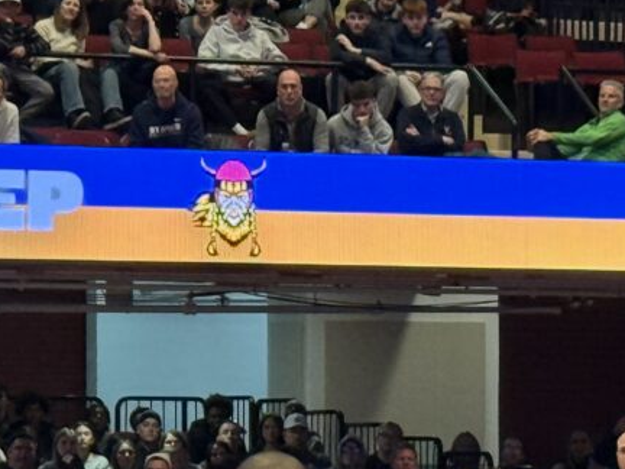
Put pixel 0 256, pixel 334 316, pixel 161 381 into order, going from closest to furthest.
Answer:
pixel 0 256 → pixel 334 316 → pixel 161 381

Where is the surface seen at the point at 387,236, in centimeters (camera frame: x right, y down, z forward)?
(56, 2, 1905)

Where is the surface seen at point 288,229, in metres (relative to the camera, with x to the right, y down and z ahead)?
(-0.18, -0.04, 18.75)

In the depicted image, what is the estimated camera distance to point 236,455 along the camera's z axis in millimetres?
19759

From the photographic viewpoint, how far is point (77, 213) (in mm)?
18272

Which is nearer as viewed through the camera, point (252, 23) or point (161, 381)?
point (252, 23)

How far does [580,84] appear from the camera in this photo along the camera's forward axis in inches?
840

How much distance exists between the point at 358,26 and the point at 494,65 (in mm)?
1270

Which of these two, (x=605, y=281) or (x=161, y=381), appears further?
(x=161, y=381)

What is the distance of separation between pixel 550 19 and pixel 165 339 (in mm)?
6335

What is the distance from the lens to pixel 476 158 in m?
19.3

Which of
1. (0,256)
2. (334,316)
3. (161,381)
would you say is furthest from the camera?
(161,381)

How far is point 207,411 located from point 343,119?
2977mm

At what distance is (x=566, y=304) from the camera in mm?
23287

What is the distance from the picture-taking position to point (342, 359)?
72.8 ft

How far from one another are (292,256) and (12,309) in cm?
256

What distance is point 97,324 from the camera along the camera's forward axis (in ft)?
85.6

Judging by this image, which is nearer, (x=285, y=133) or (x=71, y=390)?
(x=285, y=133)

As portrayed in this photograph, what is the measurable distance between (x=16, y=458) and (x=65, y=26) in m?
3.58

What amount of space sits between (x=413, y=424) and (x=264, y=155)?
4.38 m

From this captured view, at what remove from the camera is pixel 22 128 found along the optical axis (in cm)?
1917

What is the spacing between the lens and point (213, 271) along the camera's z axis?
19.1 m

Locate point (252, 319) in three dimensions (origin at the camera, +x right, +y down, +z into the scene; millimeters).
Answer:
(-635, 895, 26803)
